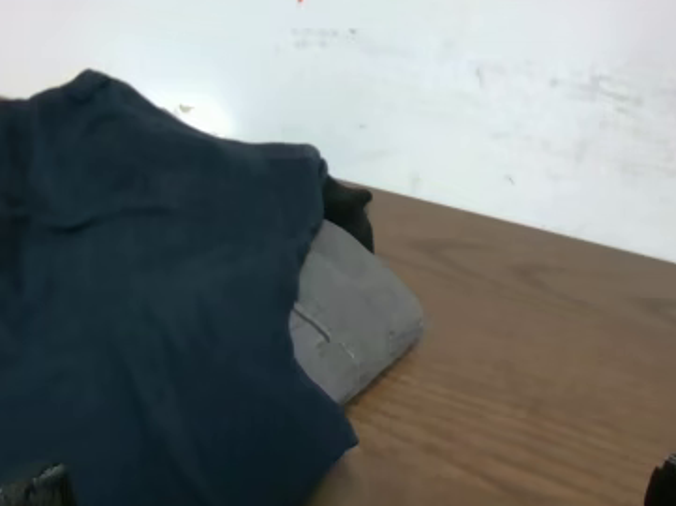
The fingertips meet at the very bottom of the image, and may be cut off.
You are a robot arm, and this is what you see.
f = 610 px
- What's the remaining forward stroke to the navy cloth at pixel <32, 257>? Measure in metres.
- 0.228 metres
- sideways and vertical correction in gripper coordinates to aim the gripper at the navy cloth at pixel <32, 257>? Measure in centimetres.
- Left by 18.0 centimetres; down by 6.4 centimetres
